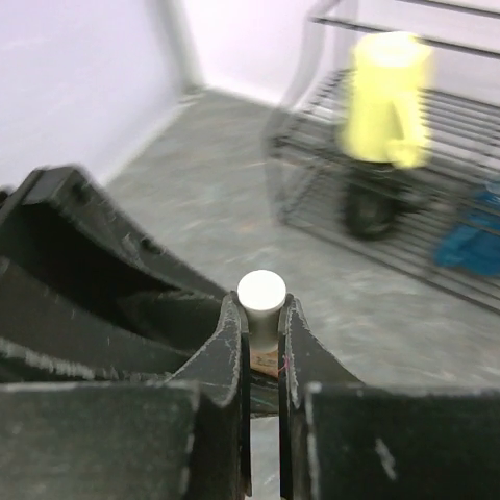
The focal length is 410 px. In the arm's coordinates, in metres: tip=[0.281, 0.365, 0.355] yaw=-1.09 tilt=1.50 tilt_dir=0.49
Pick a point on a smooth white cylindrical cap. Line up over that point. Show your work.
Smooth white cylindrical cap: at (261, 289)
Where the gripper would land: (267, 307)
Error right in the picture ≈ 0.000 m
Error up in the picture ≈ -0.004 m
Picture right, in the arm's axes = (cos(yaw), sin(yaw)) = (cos(-1.09), sin(-1.09)) = (0.462, -0.887)
Picture up, in the arm's axes = (-sin(yaw), cos(yaw)) = (0.887, 0.462)
Move = error right × picture right + error up × picture up = 0.000 × (0.462, -0.887) + (-0.004) × (0.887, 0.462) = (-0.004, -0.002) m
Target = tip + move = (0.281, 0.365) + (-0.004, -0.002) = (0.277, 0.363) m
Distance to move = √((-0.004)² + (-0.002)²) = 0.004 m
Already lined up (within 0.02 m)? 0.004 < 0.02, so yes
